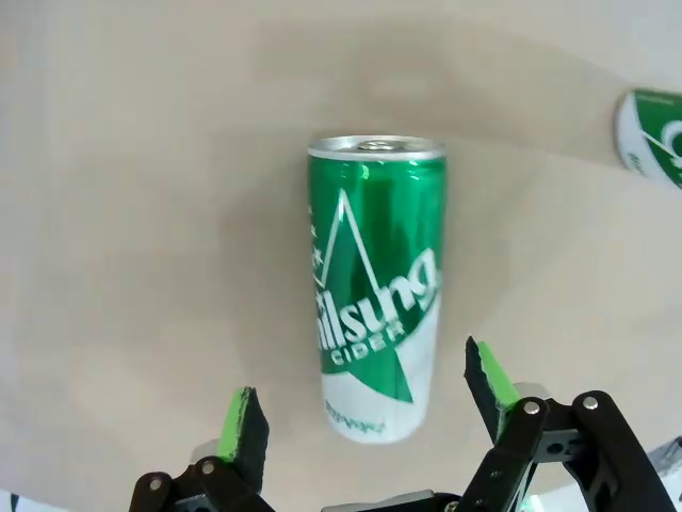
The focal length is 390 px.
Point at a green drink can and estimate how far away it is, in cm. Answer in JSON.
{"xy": [377, 187], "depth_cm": 11.7}
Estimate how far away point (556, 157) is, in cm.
16.9
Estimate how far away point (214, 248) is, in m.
0.176
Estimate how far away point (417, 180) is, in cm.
11.7
